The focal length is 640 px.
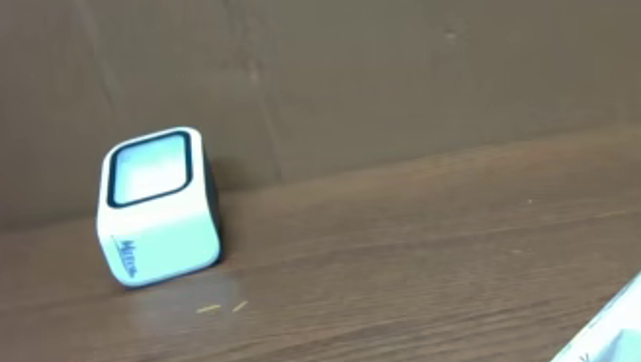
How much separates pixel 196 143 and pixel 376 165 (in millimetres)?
178

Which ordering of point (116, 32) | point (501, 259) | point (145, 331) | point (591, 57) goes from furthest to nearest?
point (116, 32), point (591, 57), point (145, 331), point (501, 259)

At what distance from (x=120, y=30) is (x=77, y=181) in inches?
7.10

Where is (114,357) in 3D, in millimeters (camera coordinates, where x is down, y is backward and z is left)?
(122, -462, 141)

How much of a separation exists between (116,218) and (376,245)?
208 mm

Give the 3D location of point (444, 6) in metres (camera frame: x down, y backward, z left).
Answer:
(-0.158, -0.567, -0.114)

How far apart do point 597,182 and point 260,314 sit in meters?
0.28

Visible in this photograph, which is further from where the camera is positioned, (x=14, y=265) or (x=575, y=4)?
(x=14, y=265)

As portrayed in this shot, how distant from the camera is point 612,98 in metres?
0.58

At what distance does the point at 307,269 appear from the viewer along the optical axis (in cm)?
49.6

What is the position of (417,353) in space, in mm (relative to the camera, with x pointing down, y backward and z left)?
(103, -375, -59)

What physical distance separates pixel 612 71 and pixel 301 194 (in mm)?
319

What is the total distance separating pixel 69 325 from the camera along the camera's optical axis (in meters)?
0.52

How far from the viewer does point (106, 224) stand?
0.53 meters

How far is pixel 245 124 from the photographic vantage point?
2.138ft

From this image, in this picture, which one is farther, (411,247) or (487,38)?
(487,38)

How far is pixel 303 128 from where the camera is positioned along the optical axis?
25.33 inches

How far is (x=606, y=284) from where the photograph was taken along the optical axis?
0.38m

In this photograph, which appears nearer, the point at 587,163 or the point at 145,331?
the point at 145,331

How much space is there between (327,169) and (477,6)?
0.725ft

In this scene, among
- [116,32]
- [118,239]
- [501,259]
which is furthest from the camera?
[116,32]

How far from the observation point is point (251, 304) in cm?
47.6

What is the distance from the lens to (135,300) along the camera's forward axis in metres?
0.53
